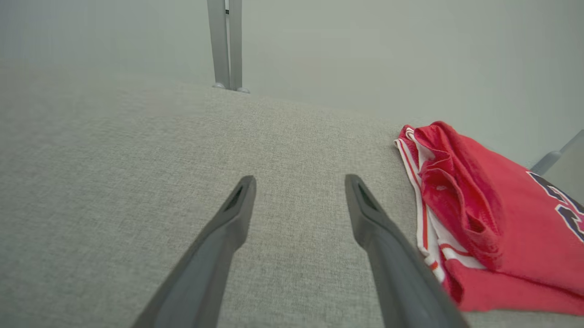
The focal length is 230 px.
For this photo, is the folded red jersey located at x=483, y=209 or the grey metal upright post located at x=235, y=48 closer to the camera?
the folded red jersey

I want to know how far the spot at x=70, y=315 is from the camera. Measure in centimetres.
10.8 centimetres

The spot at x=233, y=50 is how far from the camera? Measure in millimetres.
568 millimetres

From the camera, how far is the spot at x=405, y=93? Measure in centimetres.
58.0 centimetres

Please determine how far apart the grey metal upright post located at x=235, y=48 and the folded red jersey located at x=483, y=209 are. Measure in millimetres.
587 millimetres

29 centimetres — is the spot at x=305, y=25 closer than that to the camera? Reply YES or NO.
NO

